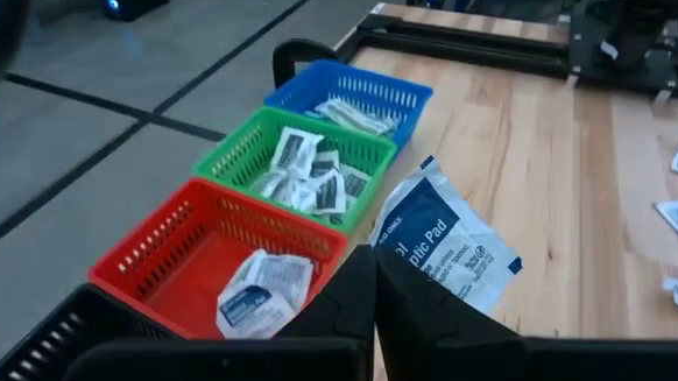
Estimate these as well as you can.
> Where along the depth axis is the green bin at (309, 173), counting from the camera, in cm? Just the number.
36.3
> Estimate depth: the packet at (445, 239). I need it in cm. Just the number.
11.5
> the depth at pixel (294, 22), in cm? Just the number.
292.2
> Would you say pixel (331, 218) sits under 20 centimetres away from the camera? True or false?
False.
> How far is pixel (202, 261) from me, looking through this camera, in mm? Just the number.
327
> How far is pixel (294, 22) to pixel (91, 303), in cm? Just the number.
299.8
